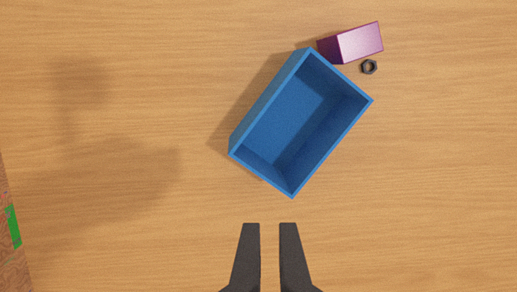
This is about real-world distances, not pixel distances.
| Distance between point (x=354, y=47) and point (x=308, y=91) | 7.1 cm |
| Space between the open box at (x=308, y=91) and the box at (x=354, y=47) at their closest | 0.6 cm |
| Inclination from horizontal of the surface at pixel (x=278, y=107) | 0° |
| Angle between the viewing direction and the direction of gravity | 15° |
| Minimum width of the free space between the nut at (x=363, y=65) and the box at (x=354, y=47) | 1.2 cm |
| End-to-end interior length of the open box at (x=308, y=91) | 9.7 cm |
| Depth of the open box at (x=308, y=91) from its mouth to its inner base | 6.0 cm |
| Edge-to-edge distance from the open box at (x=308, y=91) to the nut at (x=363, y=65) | 2.4 cm |
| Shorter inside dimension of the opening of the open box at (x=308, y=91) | 6.0 cm |
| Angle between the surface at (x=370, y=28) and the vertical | 89° |
